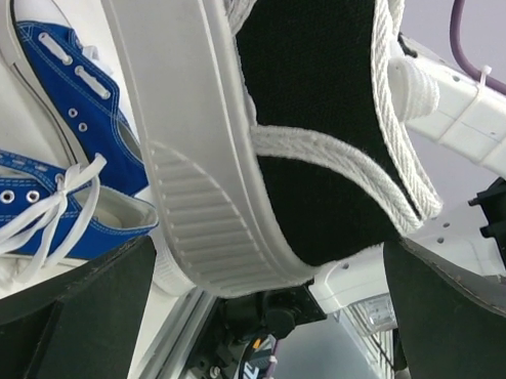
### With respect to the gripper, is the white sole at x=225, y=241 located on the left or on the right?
left

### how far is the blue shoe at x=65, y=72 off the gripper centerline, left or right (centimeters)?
left 20.3 centimeters

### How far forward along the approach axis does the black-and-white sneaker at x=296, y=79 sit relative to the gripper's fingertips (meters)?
0.009 meters

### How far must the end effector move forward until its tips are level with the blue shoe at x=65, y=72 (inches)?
10.5 inches

